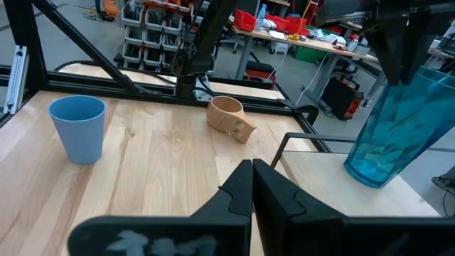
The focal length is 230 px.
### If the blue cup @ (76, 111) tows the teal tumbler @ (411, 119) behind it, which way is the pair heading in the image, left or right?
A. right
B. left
B. left

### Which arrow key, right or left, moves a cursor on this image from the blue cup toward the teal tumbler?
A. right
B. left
A. right

